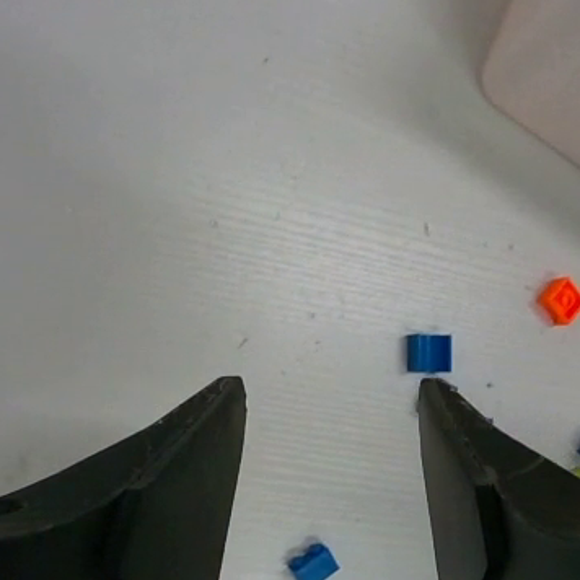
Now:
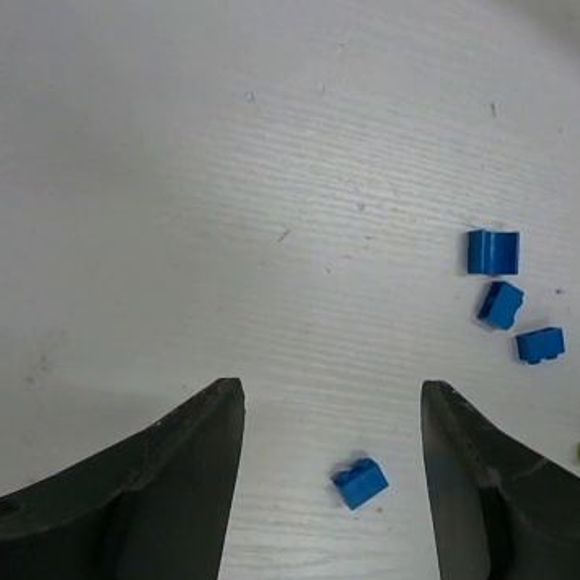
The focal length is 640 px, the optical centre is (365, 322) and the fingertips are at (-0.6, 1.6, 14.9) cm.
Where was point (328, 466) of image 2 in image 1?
[283, 552]
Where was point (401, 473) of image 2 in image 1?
[351, 556]
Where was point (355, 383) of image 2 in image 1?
[307, 474]
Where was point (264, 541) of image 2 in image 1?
out of view
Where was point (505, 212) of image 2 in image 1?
[439, 317]
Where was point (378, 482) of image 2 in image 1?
[329, 565]
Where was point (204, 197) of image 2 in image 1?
[171, 311]
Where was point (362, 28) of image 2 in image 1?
[311, 163]
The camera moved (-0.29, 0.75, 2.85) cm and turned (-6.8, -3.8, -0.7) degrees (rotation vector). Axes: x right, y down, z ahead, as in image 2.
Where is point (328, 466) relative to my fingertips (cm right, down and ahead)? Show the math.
In image 1: (283, 552)
Lens distortion: small
Without the rotation = (283, 552) rotated by (6.8, 3.8, 0.7) degrees = (326, 467)
Parallax in x = 326 - 328 = -2 px, too small to triangulate
Estimated depth: about 21.9 cm
Right of the camera = (x - centre x) * depth / focal length = (328 - 365) * 21.9 / 640 = -1.3 cm
Down from the camera = (y - centre y) * depth / focal length = (466 - 322) * 21.9 / 640 = 4.9 cm
From the fingertips = (right, down, depth) - fingertips = (-1.3, 4.9, 21.9) - (-0.6, 1.6, 14.9) = (-0.7, 3.3, 7.0) cm
If I closed now, would that point be between the fingertips? no
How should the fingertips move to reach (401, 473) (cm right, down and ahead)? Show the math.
In image 1: (351, 556)
Lens distortion: small, but the shift is too small to rely on once the turn is undone
Estimated depth: about 22.9 cm
Right of the camera = (x - centre x) * depth / focal length = (401 - 365) * 22.9 / 640 = 1.3 cm
Down from the camera = (y - centre y) * depth / focal length = (473 - 322) * 22.9 / 640 = 5.4 cm
From the fingertips = (right, down, depth) - fingertips = (1.3, 5.4, 22.9) - (-0.6, 1.6, 14.9) = (1.9, 3.8, 8.0) cm
If I closed now, would that point be between the fingertips? no
